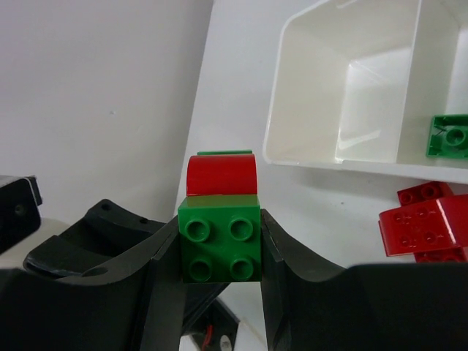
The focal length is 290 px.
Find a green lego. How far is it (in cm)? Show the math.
Position in the image: (447, 142)
Opposite edges: (447, 115), (447, 157)
Span in pixels = 157 - 115 = 42 px
Real span ≈ 3.0 cm
Distance from the camera = focal length * real span / span in pixels = 290 * 3.0 / 42 = 20.7 cm
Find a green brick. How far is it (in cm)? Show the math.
Position in the image: (218, 224)
Opposite edges: (218, 195), (220, 281)
Span in pixels = sqrt((220 - 218)^2 + (281 - 195)^2) = 86 px
Real span ≈ 3.5 cm
Distance from the camera = focal length * real span / span in pixels = 290 * 3.5 / 86 = 11.8 cm
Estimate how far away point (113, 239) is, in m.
0.211
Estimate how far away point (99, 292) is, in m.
0.047
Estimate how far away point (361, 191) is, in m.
0.289
